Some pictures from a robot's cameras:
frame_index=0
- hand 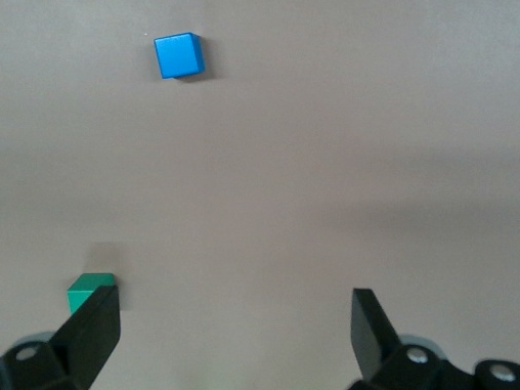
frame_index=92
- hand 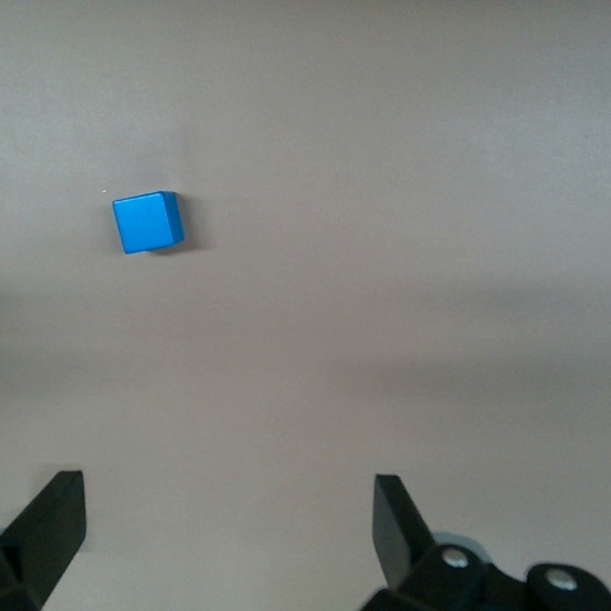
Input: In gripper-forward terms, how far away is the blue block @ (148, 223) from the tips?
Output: 299 mm ahead.
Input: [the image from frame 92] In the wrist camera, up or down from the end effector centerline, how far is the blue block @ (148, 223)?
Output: 102 mm up relative to the gripper axis.
